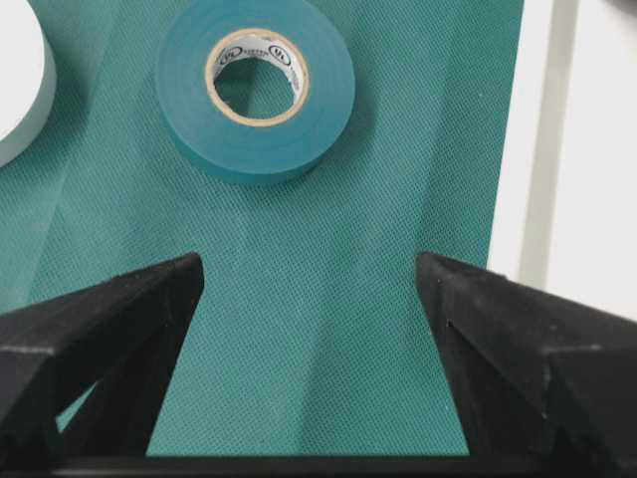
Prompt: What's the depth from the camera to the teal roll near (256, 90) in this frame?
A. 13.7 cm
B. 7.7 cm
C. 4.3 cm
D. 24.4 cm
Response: D

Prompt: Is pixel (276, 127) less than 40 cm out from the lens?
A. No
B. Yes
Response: B

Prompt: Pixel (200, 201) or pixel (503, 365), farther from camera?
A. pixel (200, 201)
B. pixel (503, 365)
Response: A

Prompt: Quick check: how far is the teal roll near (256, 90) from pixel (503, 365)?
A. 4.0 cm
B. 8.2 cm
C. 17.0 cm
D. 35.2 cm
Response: C

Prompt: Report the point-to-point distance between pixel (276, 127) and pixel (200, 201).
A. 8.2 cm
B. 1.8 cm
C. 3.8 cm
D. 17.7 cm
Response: C

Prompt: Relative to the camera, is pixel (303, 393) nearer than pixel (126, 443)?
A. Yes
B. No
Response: B

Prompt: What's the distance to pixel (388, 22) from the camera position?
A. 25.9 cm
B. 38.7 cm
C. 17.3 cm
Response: A

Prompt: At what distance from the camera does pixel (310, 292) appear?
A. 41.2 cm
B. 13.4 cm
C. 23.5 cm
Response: C

